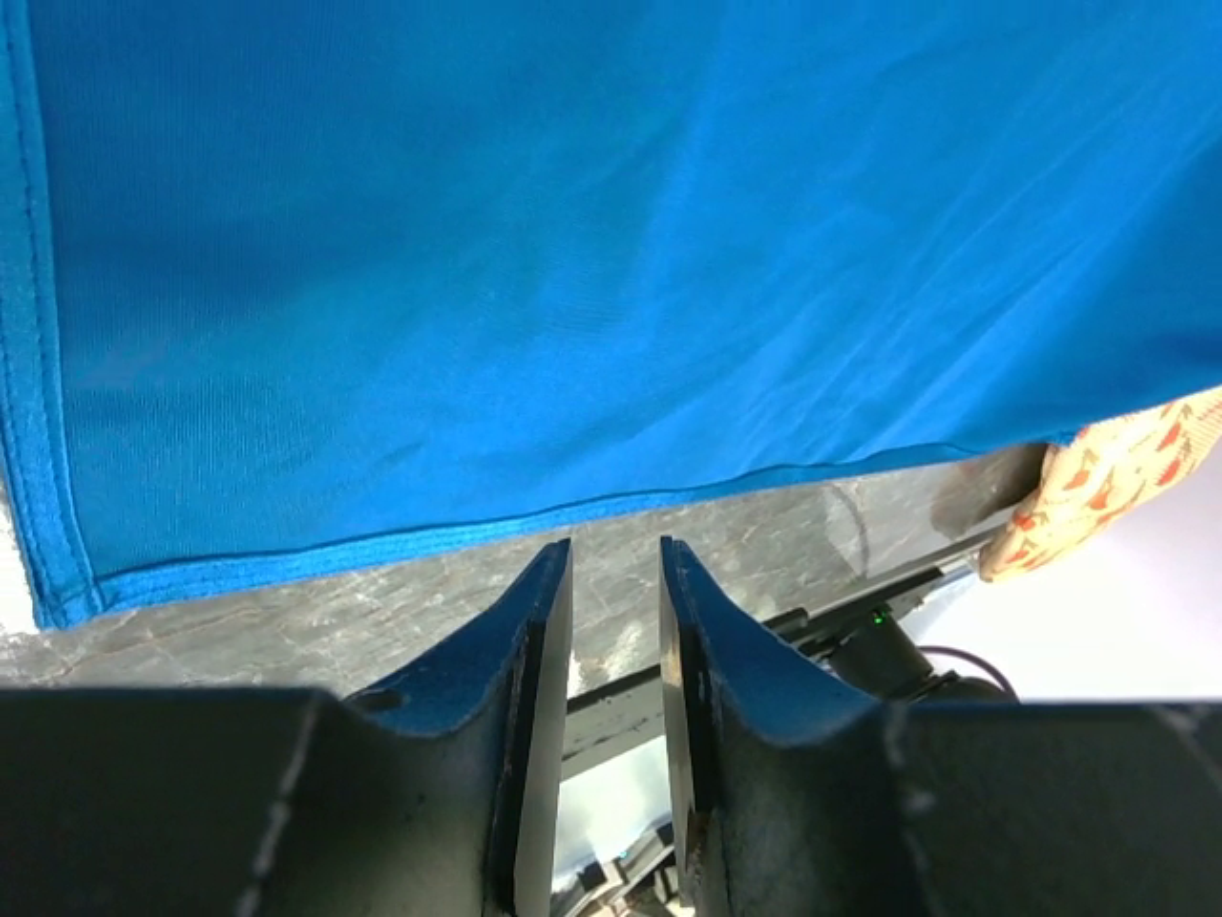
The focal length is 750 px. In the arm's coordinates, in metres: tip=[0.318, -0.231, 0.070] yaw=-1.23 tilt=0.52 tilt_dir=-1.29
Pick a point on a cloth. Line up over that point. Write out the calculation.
Cloth: pixel (379, 281)
Spot straight below the gripper: (487, 364)
Offset right in the picture ≈ -0.019 m
Offset up in the picture ≈ 0.034 m
Picture right, in the arm's axes = (cos(yaw), sin(yaw)) = (cos(-1.23), sin(-1.23)) = (0.334, -0.942)
Picture up, in the arm's axes = (-sin(yaw), cos(yaw)) = (0.942, 0.334)
Move = offset right × picture right + offset up × picture up = -0.019 × (0.334, -0.942) + 0.034 × (0.942, 0.334) = (0.026, 0.029) m
Target = tip + move = (0.318, -0.231) + (0.026, 0.029) = (0.344, -0.202) m
Distance to move = √(0.026² + 0.029²) = 0.039 m
Lined up before the move (within 0.02 m)? 0.039 ≥ 0.02, so no
